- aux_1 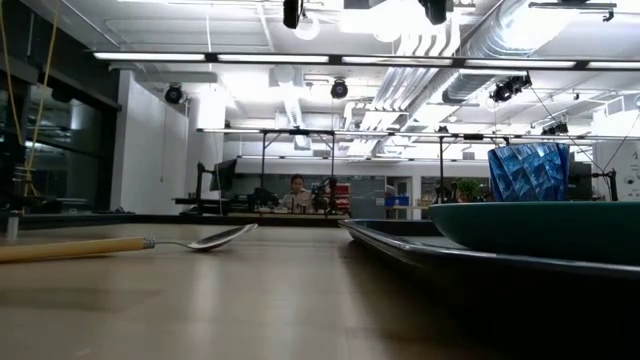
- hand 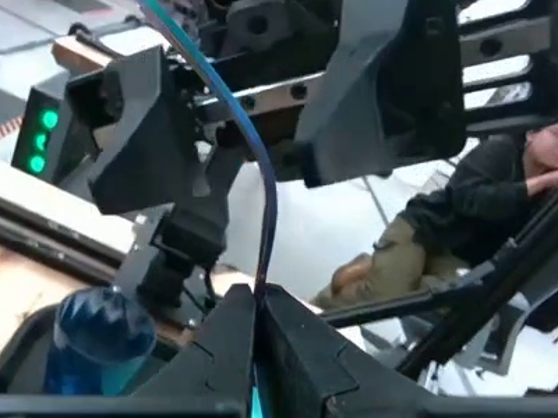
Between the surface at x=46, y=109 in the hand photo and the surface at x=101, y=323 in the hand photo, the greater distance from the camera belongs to the surface at x=46, y=109 in the hand photo.
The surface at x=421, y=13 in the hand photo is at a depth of 135 mm.
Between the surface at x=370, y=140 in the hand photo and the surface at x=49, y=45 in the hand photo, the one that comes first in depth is the surface at x=370, y=140 in the hand photo.
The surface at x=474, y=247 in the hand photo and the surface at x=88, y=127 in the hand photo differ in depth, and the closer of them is the surface at x=88, y=127 in the hand photo.
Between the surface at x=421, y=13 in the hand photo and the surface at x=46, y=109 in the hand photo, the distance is 2073 mm.
